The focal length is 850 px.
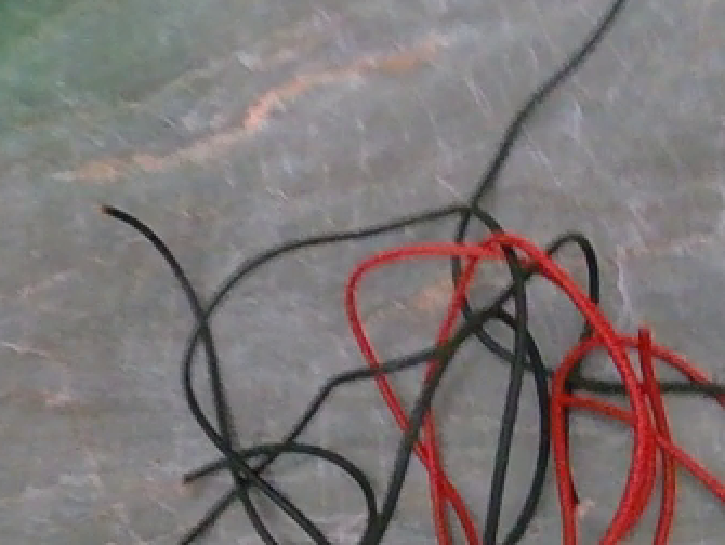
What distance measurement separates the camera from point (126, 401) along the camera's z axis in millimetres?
322

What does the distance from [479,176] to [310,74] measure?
87mm

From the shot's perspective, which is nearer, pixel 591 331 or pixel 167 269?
pixel 591 331

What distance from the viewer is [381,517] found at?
270 mm

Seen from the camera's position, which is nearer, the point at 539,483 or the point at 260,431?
the point at 539,483

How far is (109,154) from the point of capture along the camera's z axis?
36.7 cm

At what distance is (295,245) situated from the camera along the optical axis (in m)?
0.323

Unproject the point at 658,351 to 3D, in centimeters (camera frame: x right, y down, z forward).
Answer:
(9.2, 2.5, 26.9)

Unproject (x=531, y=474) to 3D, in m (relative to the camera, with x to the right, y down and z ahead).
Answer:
(0.053, 0.064, 0.270)

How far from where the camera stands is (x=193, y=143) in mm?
355

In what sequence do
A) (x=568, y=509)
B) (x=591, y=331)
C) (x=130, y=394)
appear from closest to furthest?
(x=568, y=509) < (x=591, y=331) < (x=130, y=394)

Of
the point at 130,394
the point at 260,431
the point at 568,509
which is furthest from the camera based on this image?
the point at 130,394

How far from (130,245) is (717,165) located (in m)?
0.222

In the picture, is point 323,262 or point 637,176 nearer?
point 637,176

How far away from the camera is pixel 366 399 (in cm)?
29.4

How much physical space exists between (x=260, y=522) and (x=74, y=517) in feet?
0.269

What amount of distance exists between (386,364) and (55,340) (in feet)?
0.472

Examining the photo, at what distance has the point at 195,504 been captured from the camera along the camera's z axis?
299mm

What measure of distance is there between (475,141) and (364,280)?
0.065 metres

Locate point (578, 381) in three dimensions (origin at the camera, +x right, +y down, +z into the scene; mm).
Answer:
(68, 35, 272)

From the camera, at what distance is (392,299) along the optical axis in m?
0.304

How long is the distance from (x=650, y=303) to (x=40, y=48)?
11.95 inches

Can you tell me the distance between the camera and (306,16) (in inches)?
14.17
